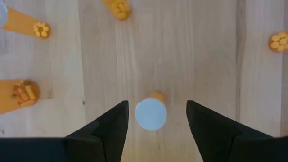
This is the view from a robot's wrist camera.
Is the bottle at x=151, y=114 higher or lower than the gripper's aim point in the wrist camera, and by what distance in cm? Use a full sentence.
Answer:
In the tool frame, the up-or-down offset from the tool line to the bottle at x=151, y=114 is 1.0 centimetres down.
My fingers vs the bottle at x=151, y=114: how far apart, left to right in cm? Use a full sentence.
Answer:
For the fingers to line up with the bottle at x=151, y=114, the hand should shift 0.5 centimetres left.
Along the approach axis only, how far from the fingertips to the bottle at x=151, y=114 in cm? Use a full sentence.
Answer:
The forward distance from the fingertips along the tool axis to the bottle at x=151, y=114 is 0.6 centimetres.
